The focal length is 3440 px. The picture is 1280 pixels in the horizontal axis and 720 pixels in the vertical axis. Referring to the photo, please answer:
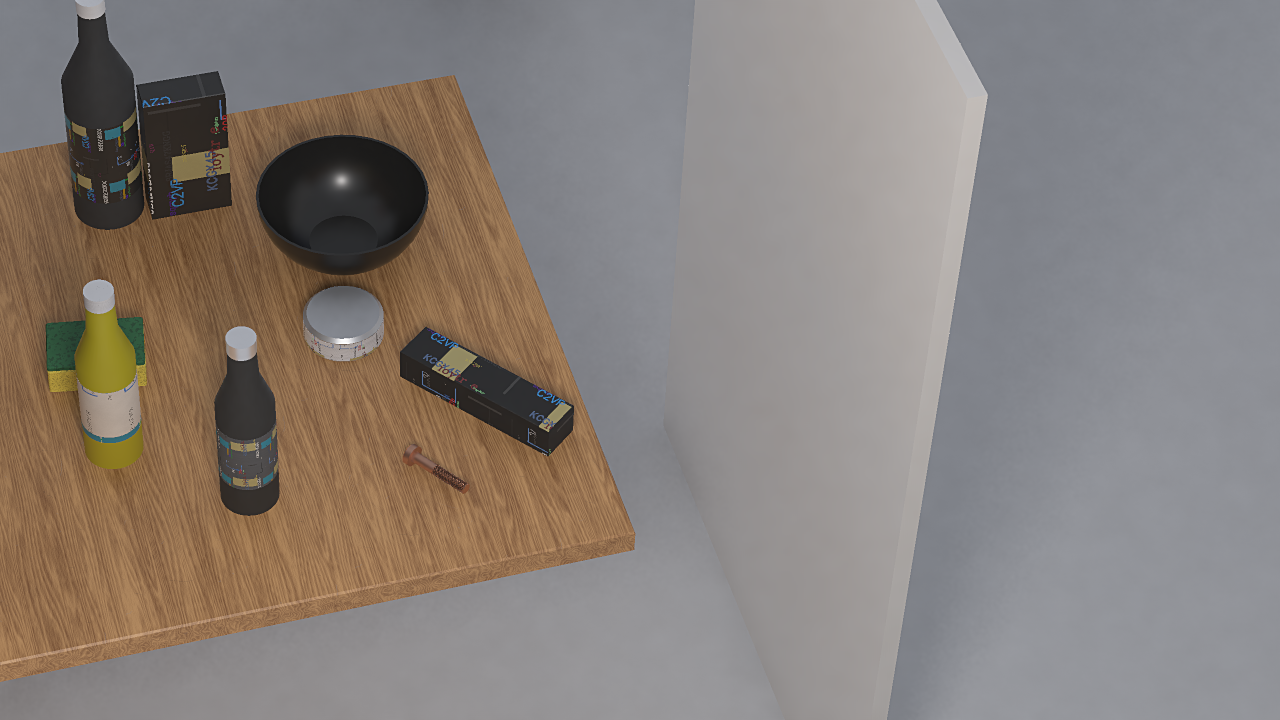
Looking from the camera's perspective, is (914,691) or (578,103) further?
(578,103)

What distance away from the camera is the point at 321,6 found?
16.564 feet

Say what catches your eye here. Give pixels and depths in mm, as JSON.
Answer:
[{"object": "bowl", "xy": [342, 203], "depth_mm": 3771}]

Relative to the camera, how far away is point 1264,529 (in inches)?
174.90

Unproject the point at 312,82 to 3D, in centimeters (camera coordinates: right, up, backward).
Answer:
(-47.0, 39.8, -493.7)

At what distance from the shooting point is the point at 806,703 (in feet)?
13.410

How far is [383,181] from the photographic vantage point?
3764 millimetres

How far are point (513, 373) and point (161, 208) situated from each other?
46.3cm

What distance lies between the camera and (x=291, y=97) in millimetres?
4913

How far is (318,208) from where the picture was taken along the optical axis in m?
3.764

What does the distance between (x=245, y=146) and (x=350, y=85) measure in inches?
43.71

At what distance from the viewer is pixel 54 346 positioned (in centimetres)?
356.6

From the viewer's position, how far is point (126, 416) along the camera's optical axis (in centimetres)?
345.9

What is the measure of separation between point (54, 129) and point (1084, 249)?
1.454 m

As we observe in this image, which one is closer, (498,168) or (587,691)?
(587,691)

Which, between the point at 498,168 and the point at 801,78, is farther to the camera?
the point at 498,168

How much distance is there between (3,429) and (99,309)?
0.826ft

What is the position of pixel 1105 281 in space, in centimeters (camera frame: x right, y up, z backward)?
(64.1, 10.8, -473.6)
